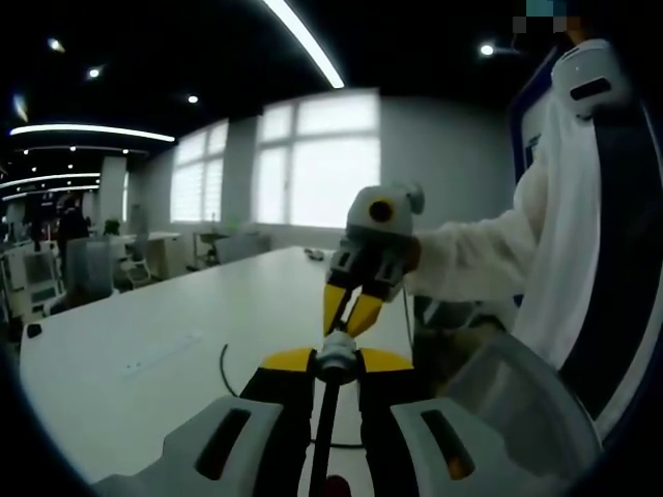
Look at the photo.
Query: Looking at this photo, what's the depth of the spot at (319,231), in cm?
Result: 268.1cm
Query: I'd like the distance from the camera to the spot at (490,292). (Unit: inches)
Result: 11.5in
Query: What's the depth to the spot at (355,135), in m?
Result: 2.354m
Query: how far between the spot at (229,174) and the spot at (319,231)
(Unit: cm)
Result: 172.4cm
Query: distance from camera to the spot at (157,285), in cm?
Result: 83.7cm
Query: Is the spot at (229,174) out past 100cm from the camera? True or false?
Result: True
